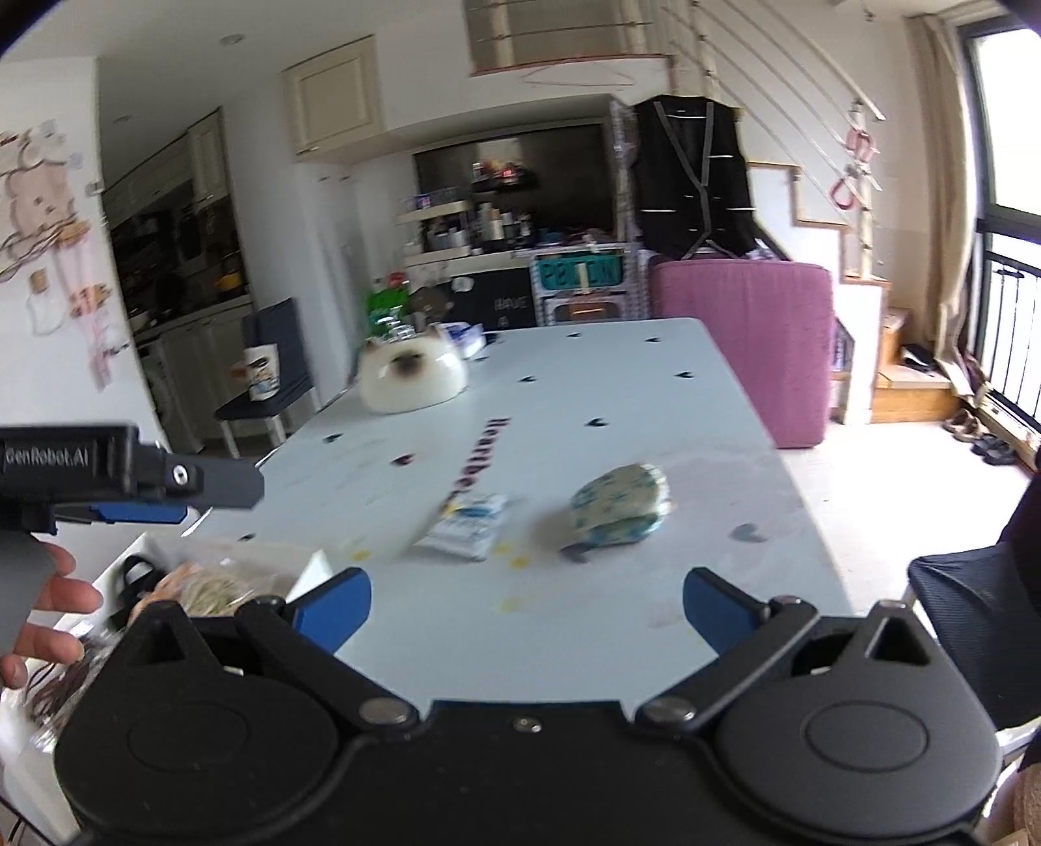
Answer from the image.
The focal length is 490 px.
**Question:** wondering how long the white cat-face ceramic bowl is
**Answer:** 0.180 metres

**Question:** what is distance of the soft round floral pouch to the camera
**Answer:** 0.403 metres

**Question:** Find the depth of the white cat-face ceramic bowl.
**Answer:** 0.724 metres

**Question:** For my lab report, what is the width of the white cat-face ceramic bowl?
**Answer:** 0.112 metres

**Question:** depth from camera for the white box
**Answer:** 0.370 metres

**Question:** Which sits further from the lens, the pink cushioned seat or the pale table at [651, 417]?
**Answer:** the pink cushioned seat

